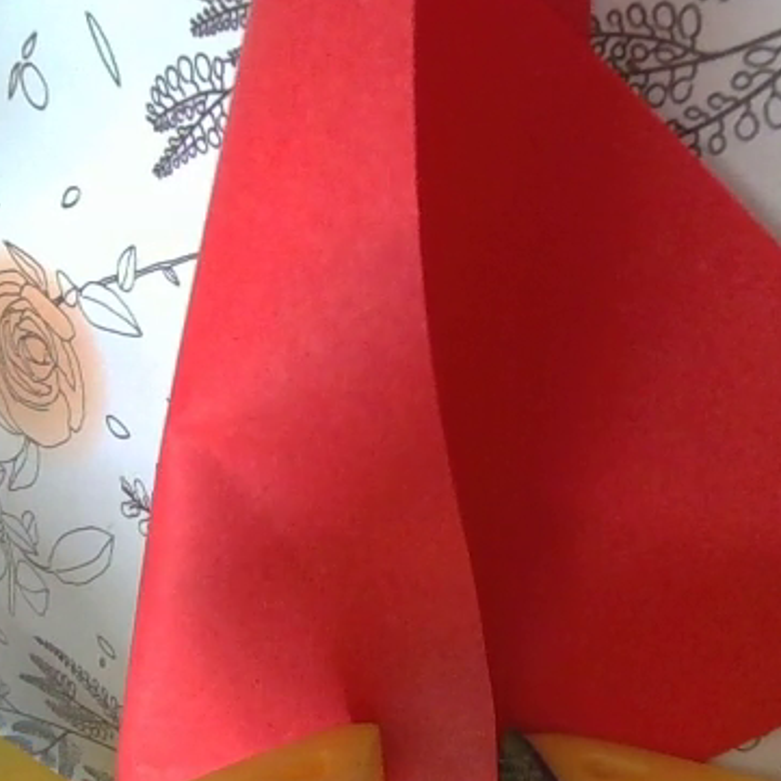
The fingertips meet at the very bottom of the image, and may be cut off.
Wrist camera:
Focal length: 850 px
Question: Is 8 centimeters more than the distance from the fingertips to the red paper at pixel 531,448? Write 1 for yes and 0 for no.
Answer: 1

